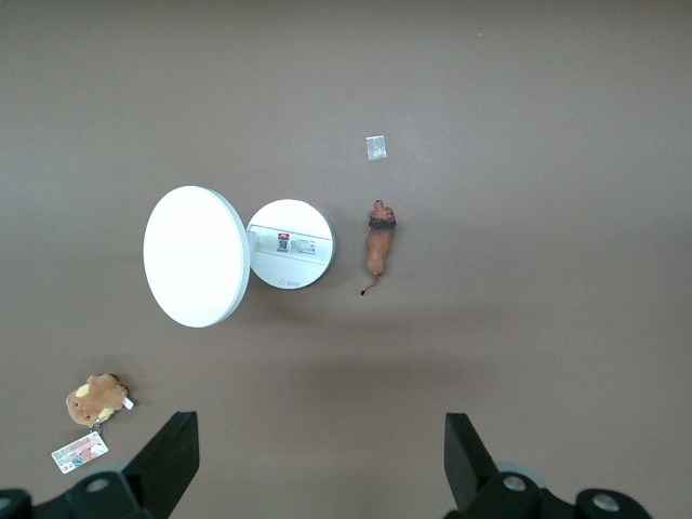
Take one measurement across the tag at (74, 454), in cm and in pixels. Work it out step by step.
True size ≈ 7.9 cm
Edges: (58, 463), (103, 440)
Apparent size = √((103 − 58)² + (463 − 440)²) = 51 px
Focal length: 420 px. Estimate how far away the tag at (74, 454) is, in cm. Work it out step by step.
Distance from the camera = focal length × true size ÷ apparent size = 420 × 7.9 ÷ 51 = 65.1 cm
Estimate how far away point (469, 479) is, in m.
0.118
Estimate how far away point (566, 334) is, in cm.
56.2
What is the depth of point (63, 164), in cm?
59.1
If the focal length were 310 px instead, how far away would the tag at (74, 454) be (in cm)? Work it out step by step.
Distance from the camera = focal length × true size ÷ apparent size = 310 × 7.9 ÷ 51 = 48.0 cm
